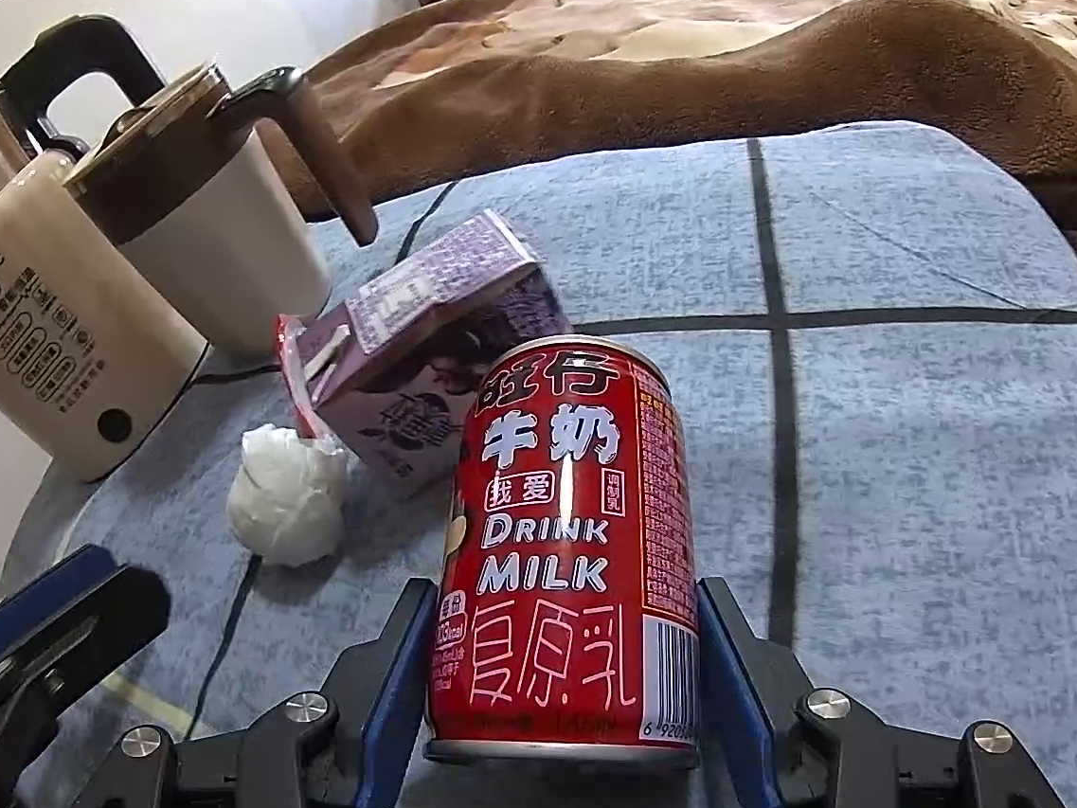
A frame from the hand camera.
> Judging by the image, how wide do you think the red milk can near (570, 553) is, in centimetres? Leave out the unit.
4.6
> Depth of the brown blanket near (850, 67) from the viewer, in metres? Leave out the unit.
0.297
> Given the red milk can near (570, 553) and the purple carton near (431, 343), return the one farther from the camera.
purple carton
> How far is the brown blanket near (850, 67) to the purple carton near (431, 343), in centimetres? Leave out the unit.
36.2
